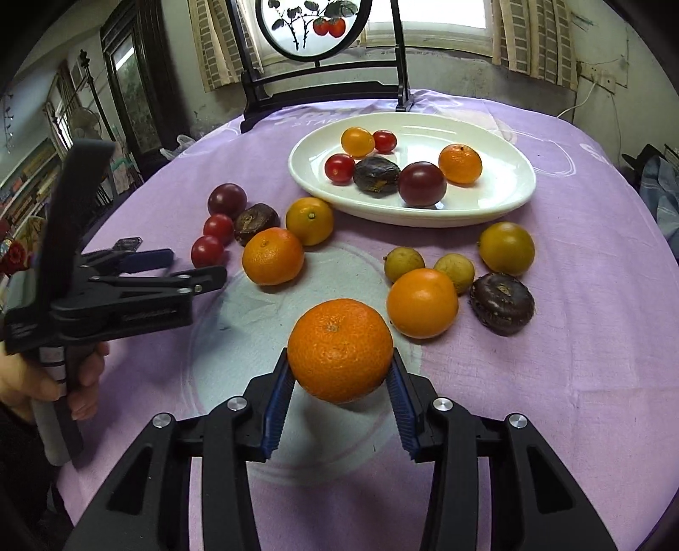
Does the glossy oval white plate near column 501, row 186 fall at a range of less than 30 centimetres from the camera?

Yes

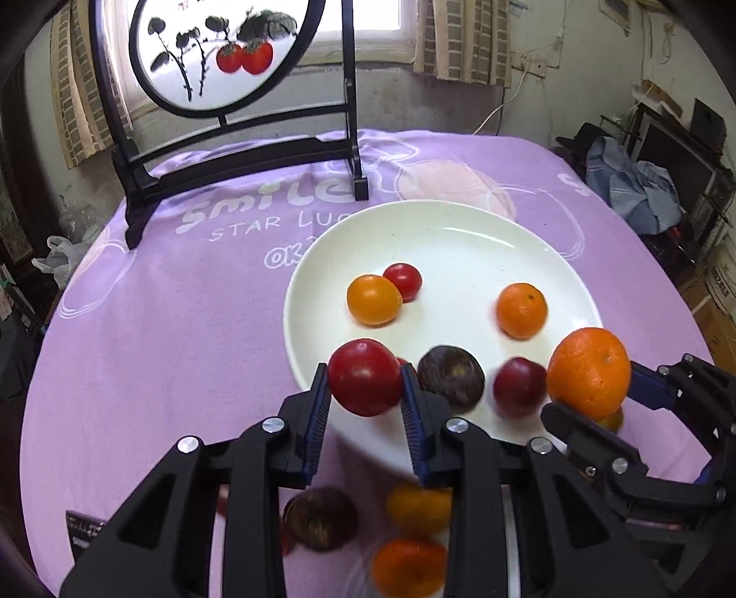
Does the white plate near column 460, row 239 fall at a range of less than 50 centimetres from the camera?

Yes

